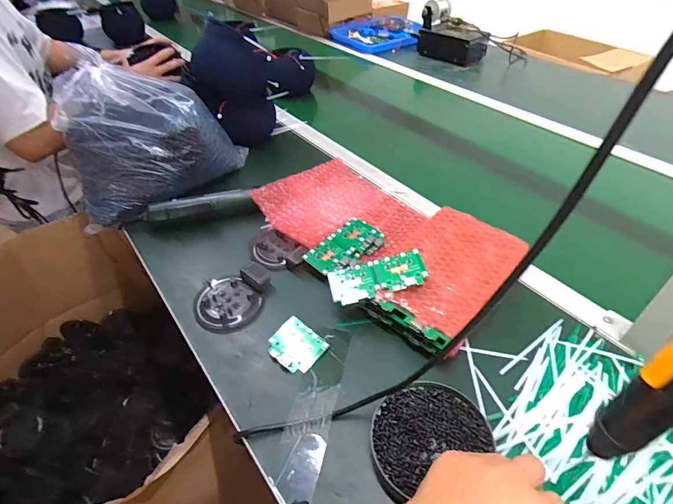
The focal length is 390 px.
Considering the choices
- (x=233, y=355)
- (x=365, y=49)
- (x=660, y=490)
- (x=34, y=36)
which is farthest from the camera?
(x=365, y=49)

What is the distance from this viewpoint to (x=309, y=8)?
1.444 metres

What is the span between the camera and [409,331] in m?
0.457

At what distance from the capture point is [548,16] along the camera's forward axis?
2249 millimetres

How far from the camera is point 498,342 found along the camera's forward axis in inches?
18.32

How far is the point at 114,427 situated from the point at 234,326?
0.667 m

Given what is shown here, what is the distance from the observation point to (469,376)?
1.414ft

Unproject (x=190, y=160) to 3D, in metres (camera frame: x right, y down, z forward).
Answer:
(-0.238, -0.150, 0.639)

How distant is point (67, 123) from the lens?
1.939ft

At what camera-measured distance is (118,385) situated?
3.245 feet

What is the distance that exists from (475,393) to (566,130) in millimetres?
662

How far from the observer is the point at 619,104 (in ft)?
4.083

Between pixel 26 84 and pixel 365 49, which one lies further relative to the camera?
pixel 365 49

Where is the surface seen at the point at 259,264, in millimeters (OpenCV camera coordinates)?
(-105, 17, 537)

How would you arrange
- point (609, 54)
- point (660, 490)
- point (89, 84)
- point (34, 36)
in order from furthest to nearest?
point (609, 54) → point (34, 36) → point (89, 84) → point (660, 490)

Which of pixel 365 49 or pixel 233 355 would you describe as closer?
pixel 233 355

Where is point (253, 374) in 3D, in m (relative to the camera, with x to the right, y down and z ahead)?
(-0.095, 0.140, 0.448)

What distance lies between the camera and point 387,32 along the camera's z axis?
1.352 metres

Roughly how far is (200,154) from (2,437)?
748mm

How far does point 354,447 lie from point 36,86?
3.111 ft

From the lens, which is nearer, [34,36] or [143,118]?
[143,118]

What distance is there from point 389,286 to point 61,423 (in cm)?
88.2

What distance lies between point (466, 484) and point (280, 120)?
30.64 inches
